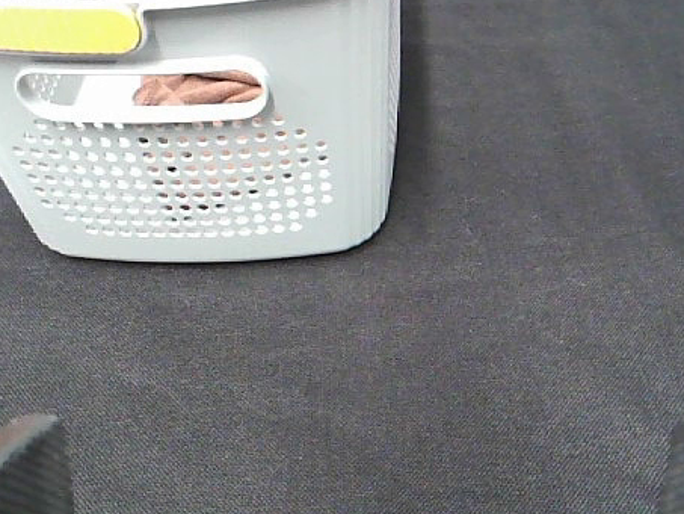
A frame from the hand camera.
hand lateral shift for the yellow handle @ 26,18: Left: 5.3 in
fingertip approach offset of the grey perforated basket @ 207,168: 10.5 in
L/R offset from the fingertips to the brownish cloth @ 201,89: Left: 3.4 in
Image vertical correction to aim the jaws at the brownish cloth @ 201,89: Up
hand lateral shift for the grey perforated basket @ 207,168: Left: 3.0 in
